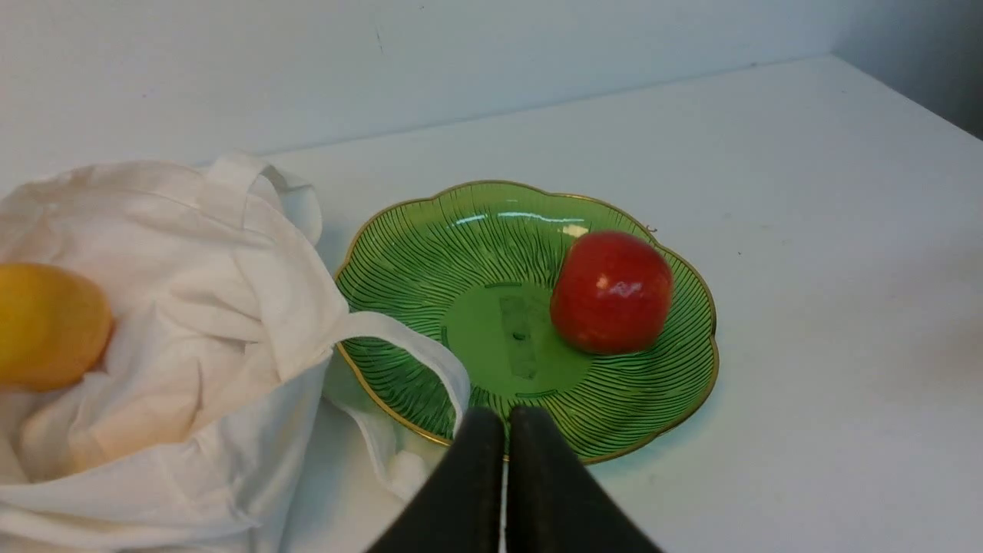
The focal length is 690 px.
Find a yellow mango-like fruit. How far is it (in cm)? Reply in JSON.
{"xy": [47, 326], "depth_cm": 34.0}
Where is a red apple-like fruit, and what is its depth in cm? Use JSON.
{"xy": [611, 292], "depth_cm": 41.4}
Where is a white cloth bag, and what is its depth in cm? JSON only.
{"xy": [192, 307], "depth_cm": 43.6}
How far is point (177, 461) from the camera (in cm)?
26.9
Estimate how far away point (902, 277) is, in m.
0.57
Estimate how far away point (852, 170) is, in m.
0.70
